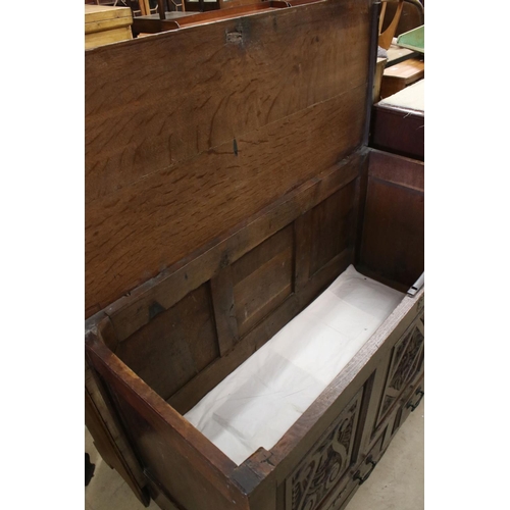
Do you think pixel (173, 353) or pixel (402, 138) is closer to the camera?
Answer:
pixel (173, 353)
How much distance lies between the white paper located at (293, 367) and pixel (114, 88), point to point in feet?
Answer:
3.4 feet
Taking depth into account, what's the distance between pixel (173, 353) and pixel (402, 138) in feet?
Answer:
3.2 feet
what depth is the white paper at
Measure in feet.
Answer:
6.4 feet
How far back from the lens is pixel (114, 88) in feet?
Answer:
4.2 feet
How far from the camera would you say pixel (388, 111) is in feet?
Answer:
6.5 feet
